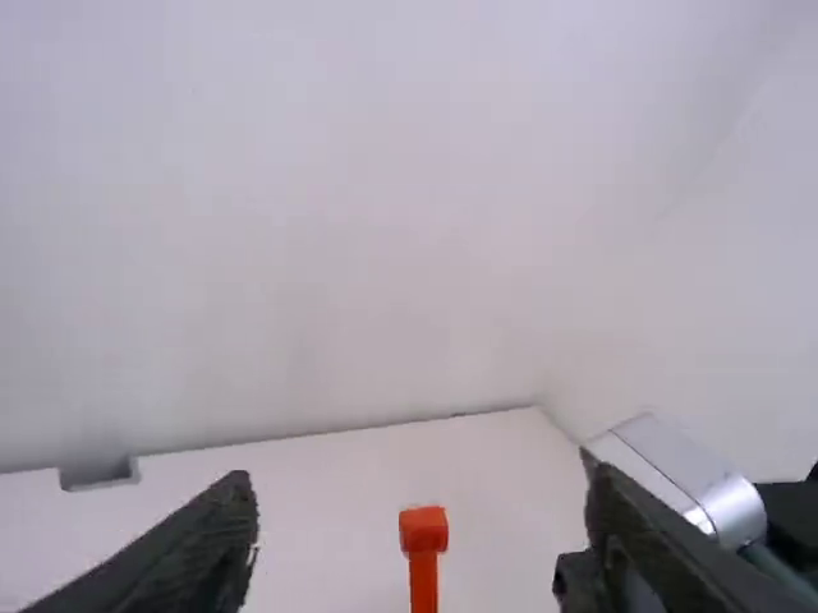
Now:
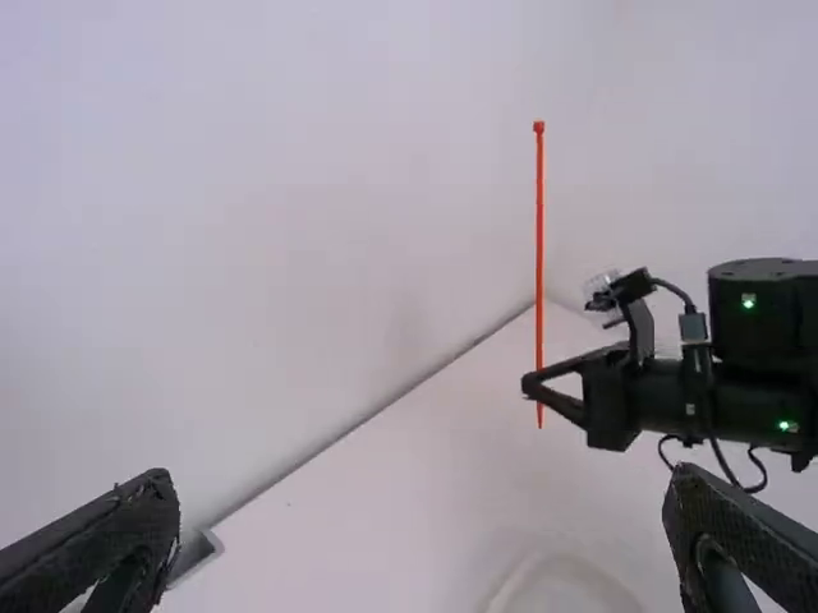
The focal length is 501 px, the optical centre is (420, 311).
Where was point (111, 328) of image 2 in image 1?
[154, 210]
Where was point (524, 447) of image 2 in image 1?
[466, 522]
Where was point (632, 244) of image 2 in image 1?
[635, 381]
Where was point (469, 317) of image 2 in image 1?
[461, 383]
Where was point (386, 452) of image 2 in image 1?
[333, 467]
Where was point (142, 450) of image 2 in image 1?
[119, 340]
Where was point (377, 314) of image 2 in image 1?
[380, 331]
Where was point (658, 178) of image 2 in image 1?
[679, 327]
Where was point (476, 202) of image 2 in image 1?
[507, 274]
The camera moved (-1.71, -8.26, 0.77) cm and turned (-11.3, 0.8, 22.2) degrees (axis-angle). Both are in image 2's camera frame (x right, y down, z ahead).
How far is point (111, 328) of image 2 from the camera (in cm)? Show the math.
In image 1: (154, 210)
Lens distortion: small
Corrected for the turn = (154, 210) rotated by (11.3, -0.8, -22.2) degrees = (96, 221)
Shift in y = 221 - 328 = -107 px
Pixels from centre = 221 - 311 = -90 px
Depth = (focal length * move down - pixels from centre * move ahead) / shift = (501 * (-8.26) - (-90) * 0.77) / (-107) = (-4138.26 - (-69.3)) / (-107) = -4068.96 / (-107) = 38.0 cm
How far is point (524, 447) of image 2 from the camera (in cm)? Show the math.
In image 1: (466, 522)
Lens distortion: small
Corrected for the turn = (466, 522) rotated by (11.3, -0.8, -22.2) degrees = (510, 386)
Shift in y = 386 - 447 = -61 px
Pixels from centre = 386 - 311 = 75 px
Depth = (focal length * move down - pixels from centre * move ahead) / shift = (501 * (-8.26) - 75 * 0.77) / (-61) = (-4138.26 - 57.75) / (-61) = -4196.01 / (-61) = 68.8 cm
